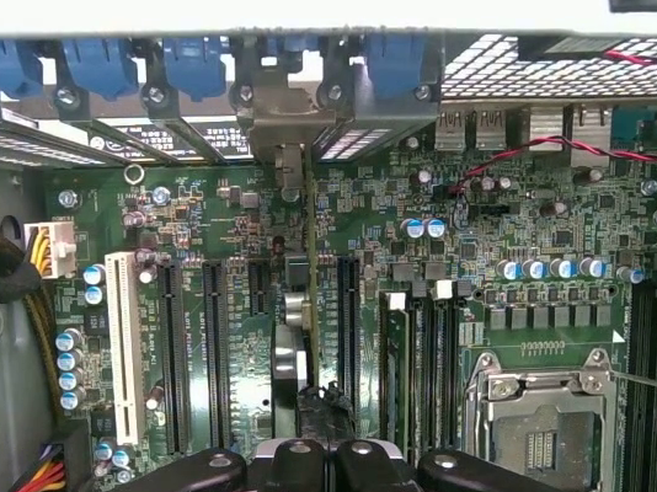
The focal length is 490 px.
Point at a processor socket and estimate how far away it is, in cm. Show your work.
Pixel: (540, 423)
Edge pixels: (464, 422), (613, 427)
Size in pixels = √((613 - 464)² + (427 - 422)²) = 149 px
True size ≈ 7.6 cm
Depth = focal length × true size / size in pixels = 490 × 7.6 / 149 = 25.0 cm
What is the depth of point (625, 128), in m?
0.217
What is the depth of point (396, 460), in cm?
10.4
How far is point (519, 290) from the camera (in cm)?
23.0
